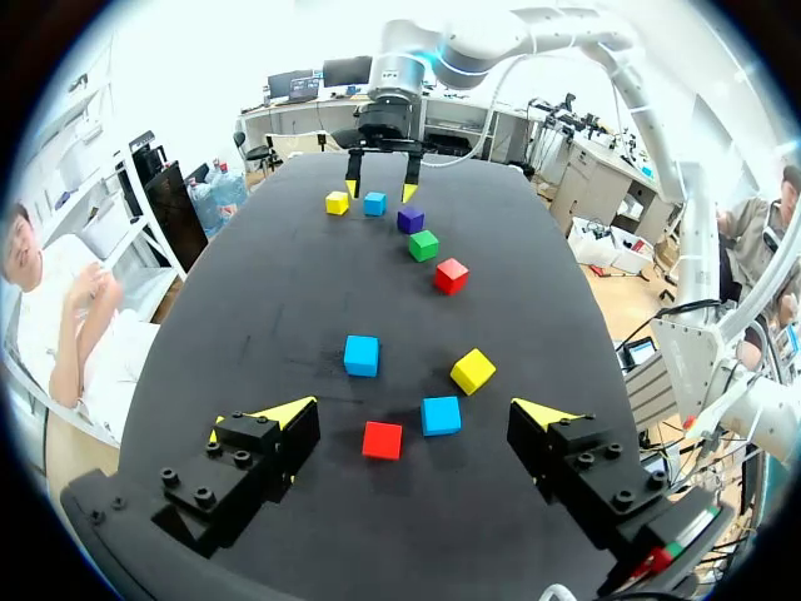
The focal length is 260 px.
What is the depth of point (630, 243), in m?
1.648
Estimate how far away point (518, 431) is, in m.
0.090
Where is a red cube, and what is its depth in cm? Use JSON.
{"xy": [382, 437], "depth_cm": 20.1}
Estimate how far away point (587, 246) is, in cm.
154.2
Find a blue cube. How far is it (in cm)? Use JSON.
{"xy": [441, 410], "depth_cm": 21.9}
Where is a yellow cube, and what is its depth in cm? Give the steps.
Location: (471, 372)
Edges: (458, 383), (486, 358)
Size in the image = √((486 − 458)² + (383 − 358)²) = 38 px
Real size ≈ 3.7 cm
Distance = focal length × real size / size in the image = 260 × 3.7 / 38 = 25.3 cm
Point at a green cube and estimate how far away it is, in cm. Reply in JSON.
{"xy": [423, 244], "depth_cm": 35.6}
